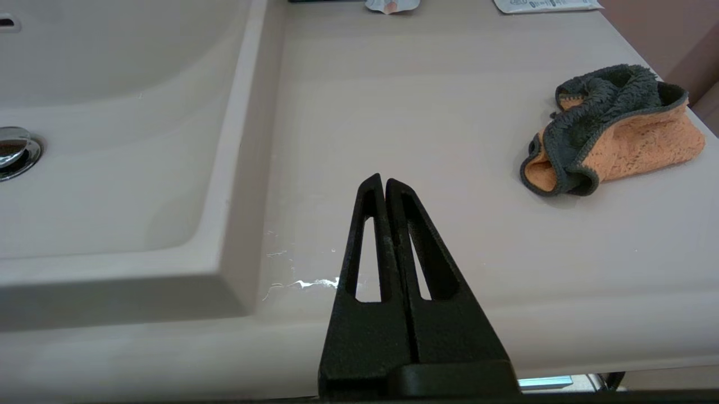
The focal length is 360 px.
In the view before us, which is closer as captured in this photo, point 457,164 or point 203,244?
point 203,244

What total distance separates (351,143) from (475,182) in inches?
4.27

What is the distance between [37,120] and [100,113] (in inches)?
2.93

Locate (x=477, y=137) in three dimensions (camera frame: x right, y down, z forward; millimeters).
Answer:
(100, -57, 311)

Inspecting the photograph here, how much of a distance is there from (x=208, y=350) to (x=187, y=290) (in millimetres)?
45

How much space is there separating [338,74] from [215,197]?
219 millimetres

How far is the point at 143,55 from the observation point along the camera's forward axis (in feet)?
1.363

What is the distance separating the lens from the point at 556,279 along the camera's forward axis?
0.231m

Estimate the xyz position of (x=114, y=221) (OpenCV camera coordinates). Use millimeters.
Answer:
(-216, 16, 314)

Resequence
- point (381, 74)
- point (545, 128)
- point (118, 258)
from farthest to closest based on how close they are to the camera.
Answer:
point (381, 74)
point (545, 128)
point (118, 258)

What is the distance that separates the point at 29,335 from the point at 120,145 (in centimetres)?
22.6

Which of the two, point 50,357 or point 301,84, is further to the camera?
point 301,84

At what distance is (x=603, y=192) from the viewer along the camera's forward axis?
0.271 metres

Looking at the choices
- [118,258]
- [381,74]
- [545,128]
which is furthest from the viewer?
[381,74]

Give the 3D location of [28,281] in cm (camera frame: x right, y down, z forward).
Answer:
(-17.3, 4.1, 18.6)

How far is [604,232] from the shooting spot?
25.0cm

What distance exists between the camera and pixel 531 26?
422 mm

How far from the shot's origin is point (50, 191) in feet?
1.153

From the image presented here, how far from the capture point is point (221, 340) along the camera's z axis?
21.8cm

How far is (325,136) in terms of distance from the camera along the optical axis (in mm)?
319

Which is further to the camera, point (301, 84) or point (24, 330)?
point (301, 84)

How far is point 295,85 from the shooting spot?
0.365 meters

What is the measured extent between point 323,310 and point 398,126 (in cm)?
17.7
